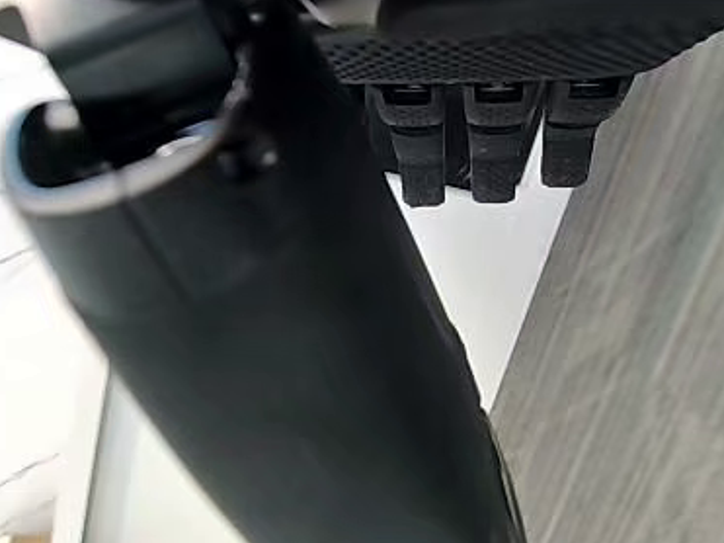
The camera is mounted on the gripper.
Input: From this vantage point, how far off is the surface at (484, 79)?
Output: about 94mm
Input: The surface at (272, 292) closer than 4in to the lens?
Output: yes
